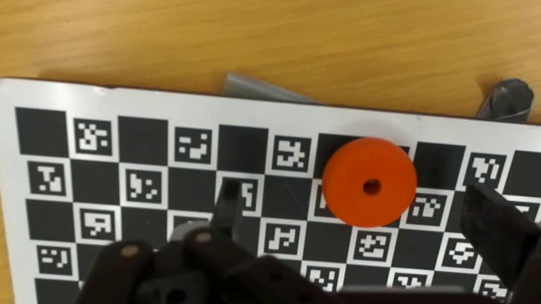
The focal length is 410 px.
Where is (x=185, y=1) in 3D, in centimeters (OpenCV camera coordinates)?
(-3.5, -6.2, 16.9)

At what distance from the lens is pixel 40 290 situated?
0.193 metres

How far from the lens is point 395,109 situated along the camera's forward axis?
0.181 meters

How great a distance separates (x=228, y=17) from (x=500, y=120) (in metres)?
0.118

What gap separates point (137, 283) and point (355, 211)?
0.093 metres

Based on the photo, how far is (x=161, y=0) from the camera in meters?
0.169

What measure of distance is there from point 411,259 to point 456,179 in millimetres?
41

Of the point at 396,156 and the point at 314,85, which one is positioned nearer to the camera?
the point at 396,156

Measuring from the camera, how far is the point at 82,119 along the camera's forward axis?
0.535 ft

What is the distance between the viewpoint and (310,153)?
0.546ft

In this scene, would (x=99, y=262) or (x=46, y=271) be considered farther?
(x=46, y=271)

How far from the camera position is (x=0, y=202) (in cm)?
19.5

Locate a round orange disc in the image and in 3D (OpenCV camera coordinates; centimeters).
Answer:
[356, 171], at (3.3, 0.7, 15.9)

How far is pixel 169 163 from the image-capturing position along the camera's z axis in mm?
169

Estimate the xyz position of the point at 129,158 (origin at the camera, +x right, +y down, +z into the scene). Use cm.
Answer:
(-5.7, 0.3, 16.9)

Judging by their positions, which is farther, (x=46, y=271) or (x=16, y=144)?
(x=46, y=271)

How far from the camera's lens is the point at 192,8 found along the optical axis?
6.69 inches
